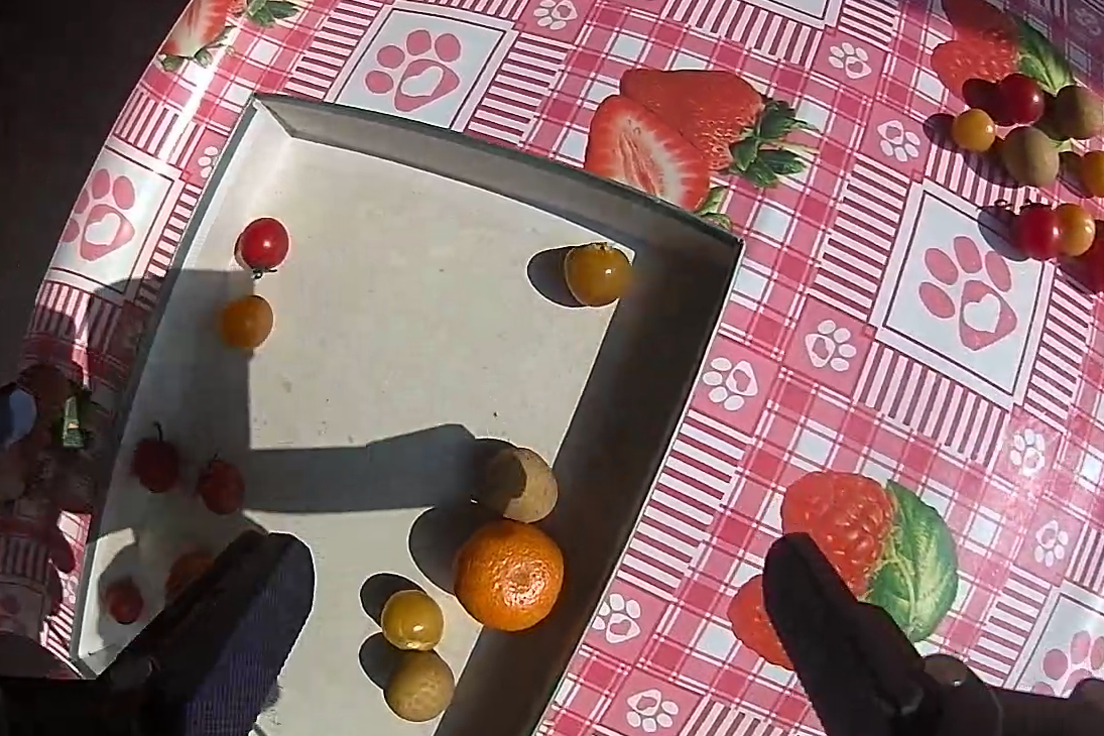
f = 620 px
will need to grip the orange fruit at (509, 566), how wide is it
35 mm.

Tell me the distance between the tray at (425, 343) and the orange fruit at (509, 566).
94 mm.

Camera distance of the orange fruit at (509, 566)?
194 mm.

